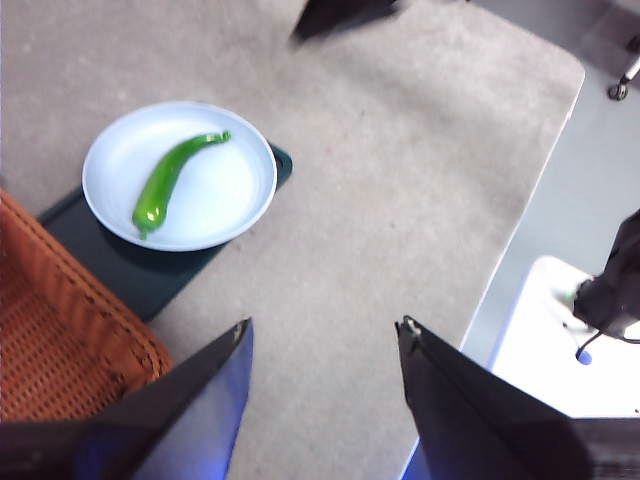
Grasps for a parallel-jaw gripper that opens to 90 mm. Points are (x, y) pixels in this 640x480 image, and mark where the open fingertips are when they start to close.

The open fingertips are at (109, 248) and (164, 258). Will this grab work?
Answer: No

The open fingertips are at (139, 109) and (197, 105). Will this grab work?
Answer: No

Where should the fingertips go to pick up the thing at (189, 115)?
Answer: [[139, 180], [193, 175]]

